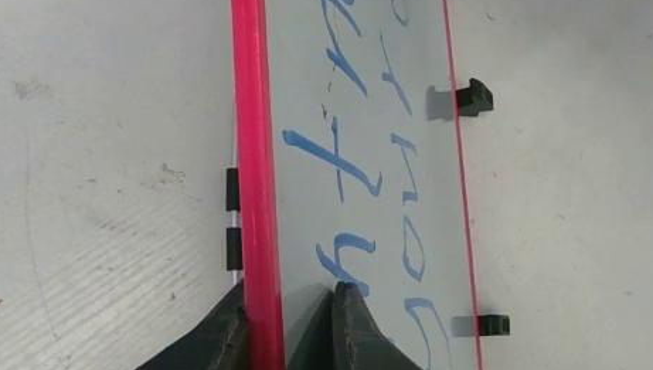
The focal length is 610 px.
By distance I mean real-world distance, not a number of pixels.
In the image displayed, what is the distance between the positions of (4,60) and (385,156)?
0.897ft

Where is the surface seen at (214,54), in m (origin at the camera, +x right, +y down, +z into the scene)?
(-0.072, -0.083, 0.400)

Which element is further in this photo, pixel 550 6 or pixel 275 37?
pixel 550 6

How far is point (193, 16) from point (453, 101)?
17.9cm

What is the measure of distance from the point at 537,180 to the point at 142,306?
0.921ft

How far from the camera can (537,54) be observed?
459 mm

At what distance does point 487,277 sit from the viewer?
1.353 feet

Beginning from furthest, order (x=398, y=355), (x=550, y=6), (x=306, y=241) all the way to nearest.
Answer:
(x=550, y=6) > (x=306, y=241) > (x=398, y=355)

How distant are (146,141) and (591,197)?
0.31m

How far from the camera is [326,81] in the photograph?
0.526ft

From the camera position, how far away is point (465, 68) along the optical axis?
441 millimetres

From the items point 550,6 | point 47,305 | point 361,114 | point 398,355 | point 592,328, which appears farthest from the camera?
point 550,6

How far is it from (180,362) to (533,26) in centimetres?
43.5

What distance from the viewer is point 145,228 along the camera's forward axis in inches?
14.49

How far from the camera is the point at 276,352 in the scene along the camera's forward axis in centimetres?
10.9

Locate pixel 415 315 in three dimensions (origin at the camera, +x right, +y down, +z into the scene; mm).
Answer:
(32, 47, 219)

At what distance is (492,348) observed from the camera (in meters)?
0.40

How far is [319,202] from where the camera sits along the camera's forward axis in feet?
0.47

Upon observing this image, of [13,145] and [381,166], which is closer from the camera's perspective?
[381,166]

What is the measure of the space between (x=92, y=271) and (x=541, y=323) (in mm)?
295

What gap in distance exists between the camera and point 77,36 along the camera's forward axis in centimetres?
38.1

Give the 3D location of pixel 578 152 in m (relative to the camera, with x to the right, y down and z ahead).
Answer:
(0.183, -0.023, 0.450)

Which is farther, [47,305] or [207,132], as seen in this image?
[207,132]
